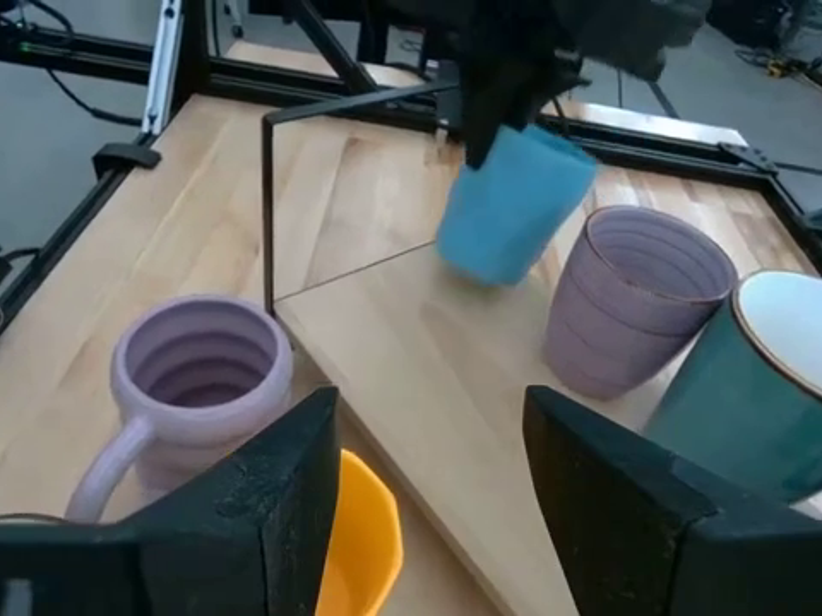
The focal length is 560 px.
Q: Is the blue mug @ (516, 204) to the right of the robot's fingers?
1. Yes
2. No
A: 1
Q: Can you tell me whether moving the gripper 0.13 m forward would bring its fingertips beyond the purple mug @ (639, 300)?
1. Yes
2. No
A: 2
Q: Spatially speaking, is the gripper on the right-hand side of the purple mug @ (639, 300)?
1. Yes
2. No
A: 2
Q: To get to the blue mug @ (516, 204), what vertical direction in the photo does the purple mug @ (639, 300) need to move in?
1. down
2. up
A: 2
